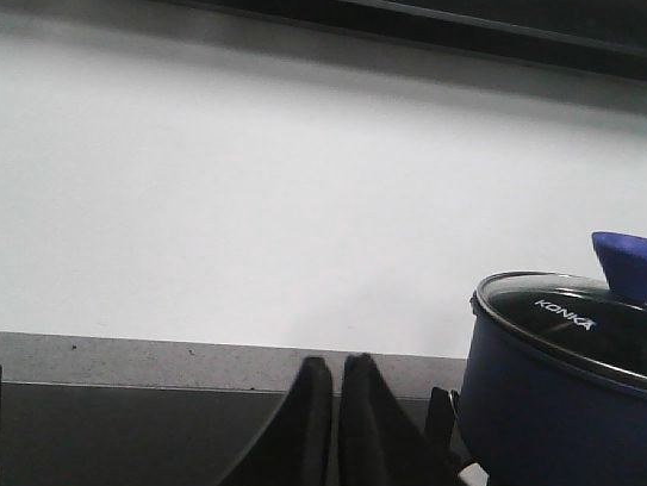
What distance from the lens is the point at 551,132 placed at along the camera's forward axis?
1.900ft

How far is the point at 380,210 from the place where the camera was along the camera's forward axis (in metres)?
0.569

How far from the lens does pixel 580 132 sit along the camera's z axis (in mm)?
584

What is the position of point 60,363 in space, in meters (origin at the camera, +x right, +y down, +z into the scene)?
(-0.223, 0.103, 0.511)

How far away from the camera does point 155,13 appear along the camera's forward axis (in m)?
0.489

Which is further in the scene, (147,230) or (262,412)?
(147,230)

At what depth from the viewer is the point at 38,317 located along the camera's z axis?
0.547 metres

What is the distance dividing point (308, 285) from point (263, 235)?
6.8 cm

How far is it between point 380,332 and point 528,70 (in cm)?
29.6

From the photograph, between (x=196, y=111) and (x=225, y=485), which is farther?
(x=196, y=111)

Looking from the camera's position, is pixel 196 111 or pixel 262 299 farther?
pixel 262 299

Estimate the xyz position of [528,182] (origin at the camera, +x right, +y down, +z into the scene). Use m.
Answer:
(0.207, -0.061, 0.587)

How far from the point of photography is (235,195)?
541 millimetres

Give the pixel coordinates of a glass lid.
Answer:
(601,329)

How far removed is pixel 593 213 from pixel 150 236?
444mm

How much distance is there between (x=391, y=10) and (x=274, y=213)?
20.8 cm

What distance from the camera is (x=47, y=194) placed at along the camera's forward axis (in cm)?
51.4

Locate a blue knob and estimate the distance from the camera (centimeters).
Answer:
(645,266), 29.8 centimeters

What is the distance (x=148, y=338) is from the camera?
57.1cm

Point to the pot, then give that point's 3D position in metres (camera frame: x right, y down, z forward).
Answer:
[577,436], at (0.117, 0.089, 0.273)
